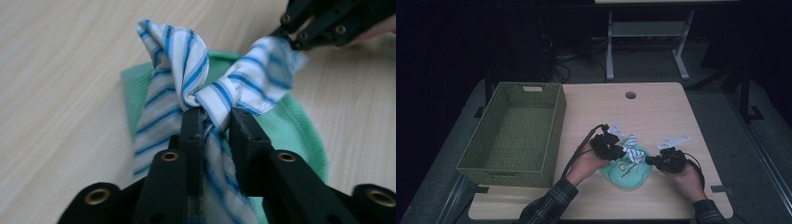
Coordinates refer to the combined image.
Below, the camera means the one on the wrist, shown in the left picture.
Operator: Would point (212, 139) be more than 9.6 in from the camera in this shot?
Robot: no
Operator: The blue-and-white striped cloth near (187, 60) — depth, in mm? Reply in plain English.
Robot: Seen from the camera, the blue-and-white striped cloth near (187, 60) lies at a depth of 109 mm.
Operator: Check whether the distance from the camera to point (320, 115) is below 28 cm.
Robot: yes
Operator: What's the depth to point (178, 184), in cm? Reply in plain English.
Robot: Point (178, 184) sits 5.6 cm from the camera.
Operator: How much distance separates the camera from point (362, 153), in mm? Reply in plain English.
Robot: The camera is separated from point (362, 153) by 183 mm.
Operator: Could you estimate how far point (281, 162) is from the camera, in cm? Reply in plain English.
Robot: The range from the camera to point (281, 162) is 6.6 cm.
